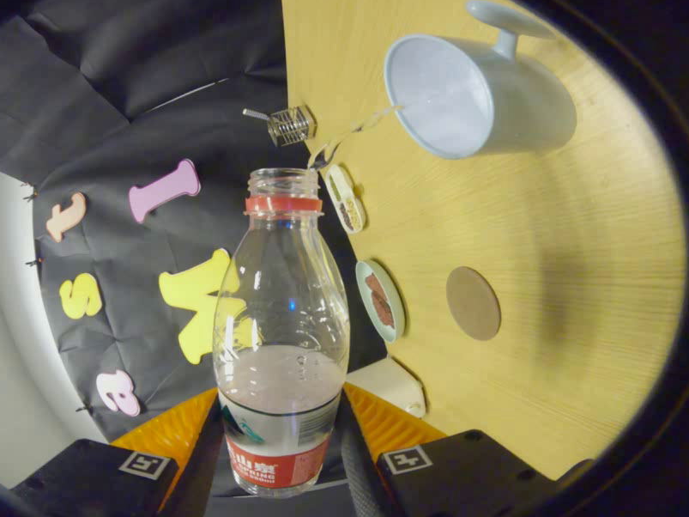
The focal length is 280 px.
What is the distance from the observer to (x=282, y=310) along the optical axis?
0.311 ft

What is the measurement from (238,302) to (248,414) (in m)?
0.053

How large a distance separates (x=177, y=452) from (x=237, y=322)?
0.062 meters

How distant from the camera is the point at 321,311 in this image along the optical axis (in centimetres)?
10.1

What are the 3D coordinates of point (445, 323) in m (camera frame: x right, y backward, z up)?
(0.179, -0.451, -0.121)

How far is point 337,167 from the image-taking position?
60.1 cm

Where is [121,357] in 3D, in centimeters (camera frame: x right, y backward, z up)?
(-83.5, -76.4, -44.1)

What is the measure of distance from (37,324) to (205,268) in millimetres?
1203

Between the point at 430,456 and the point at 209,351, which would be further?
the point at 209,351

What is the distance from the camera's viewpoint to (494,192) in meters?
0.235

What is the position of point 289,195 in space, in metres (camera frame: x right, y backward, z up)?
(-0.019, -0.099, 0.027)

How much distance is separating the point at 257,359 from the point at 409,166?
13.72 inches

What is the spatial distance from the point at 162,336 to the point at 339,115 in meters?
0.920

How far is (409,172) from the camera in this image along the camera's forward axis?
368 millimetres

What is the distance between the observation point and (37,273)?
76.4 centimetres

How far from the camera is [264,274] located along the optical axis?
96 mm

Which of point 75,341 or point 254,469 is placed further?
point 75,341

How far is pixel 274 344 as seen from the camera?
0.306ft

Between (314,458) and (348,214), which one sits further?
(348,214)

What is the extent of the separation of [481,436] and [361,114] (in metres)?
0.458

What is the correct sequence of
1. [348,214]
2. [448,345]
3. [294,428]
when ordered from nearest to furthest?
1. [294,428]
2. [448,345]
3. [348,214]

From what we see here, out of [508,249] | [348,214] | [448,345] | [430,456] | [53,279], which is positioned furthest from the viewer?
[53,279]

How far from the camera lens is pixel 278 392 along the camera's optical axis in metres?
0.092
